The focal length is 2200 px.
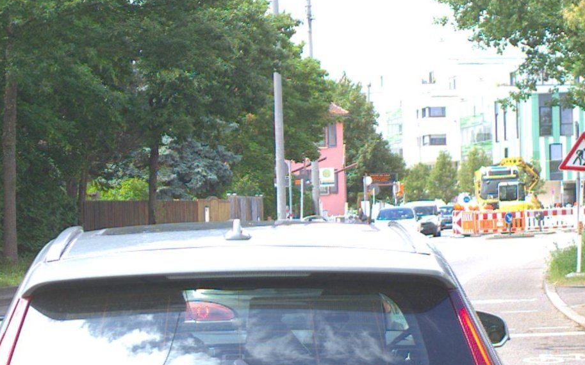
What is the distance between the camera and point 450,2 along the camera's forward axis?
140 feet

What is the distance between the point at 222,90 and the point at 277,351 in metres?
52.7

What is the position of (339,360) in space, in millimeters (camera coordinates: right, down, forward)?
(151, 570, 7102)

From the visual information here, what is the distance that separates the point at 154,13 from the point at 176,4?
0.93 metres

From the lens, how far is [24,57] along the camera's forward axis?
49.2 meters

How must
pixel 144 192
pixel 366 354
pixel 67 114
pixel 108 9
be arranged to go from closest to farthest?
pixel 366 354 → pixel 108 9 → pixel 67 114 → pixel 144 192

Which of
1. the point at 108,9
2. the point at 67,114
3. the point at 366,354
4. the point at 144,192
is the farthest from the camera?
the point at 144,192

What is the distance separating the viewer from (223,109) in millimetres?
59169

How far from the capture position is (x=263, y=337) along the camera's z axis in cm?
698

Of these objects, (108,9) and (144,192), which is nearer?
(108,9)

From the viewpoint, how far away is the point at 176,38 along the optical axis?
159ft

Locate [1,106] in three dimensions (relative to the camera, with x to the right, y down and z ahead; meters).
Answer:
(-7.28, -1.89, 54.77)

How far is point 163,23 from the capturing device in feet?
153

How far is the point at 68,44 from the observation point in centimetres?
5092

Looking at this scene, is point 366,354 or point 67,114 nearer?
point 366,354

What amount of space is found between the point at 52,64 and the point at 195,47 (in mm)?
3238

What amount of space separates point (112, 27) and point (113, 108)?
11.1 feet

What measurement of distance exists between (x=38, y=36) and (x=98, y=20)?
7157 mm

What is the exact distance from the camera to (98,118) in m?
61.0

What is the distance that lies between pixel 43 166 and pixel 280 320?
164 ft

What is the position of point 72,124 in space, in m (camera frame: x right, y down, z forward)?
(-5.44, -1.43, 54.17)

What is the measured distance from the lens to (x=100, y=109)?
208 feet

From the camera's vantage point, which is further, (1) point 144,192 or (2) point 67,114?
(1) point 144,192
